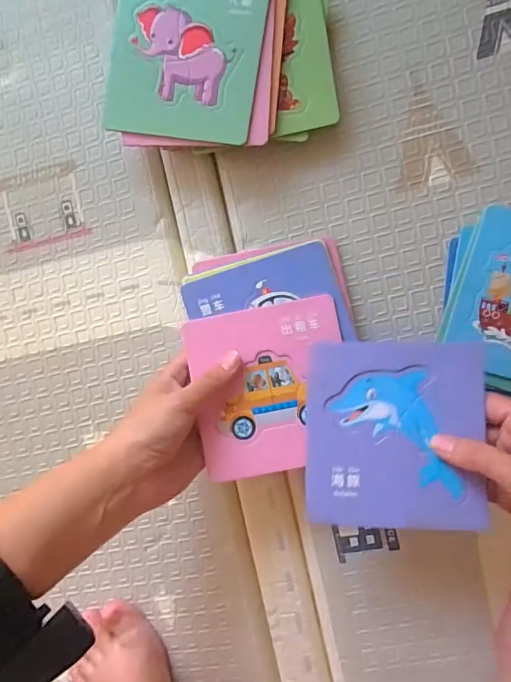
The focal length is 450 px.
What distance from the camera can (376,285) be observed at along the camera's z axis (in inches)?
14.72

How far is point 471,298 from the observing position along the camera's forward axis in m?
0.35

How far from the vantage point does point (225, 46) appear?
0.35 meters

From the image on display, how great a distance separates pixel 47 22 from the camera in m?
0.40

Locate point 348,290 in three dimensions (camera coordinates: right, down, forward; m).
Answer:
(0.076, -0.041, 0.372)

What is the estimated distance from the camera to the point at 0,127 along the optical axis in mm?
408

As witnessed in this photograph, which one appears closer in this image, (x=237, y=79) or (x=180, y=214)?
(x=237, y=79)

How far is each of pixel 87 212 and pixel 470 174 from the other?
0.32 m

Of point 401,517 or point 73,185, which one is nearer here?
point 401,517

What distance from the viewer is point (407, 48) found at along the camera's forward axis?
14.17 inches

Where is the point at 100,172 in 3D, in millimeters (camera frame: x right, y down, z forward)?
(-137, -149, 402)

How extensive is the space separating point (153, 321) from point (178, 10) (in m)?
0.25

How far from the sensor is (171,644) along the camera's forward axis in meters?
0.42

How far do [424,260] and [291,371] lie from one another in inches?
5.60

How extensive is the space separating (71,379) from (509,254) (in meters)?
0.38

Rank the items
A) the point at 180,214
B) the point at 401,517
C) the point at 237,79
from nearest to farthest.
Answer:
the point at 401,517 → the point at 237,79 → the point at 180,214

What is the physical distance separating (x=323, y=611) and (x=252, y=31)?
477 mm

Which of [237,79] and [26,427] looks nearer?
[237,79]

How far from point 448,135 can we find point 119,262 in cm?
29.2

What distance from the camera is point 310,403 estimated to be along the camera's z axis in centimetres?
31.8

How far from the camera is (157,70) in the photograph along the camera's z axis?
0.35 metres

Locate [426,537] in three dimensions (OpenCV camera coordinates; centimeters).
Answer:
(14.4, 16.6, 38.4)

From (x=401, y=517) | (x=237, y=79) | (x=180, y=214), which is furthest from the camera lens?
(x=180, y=214)
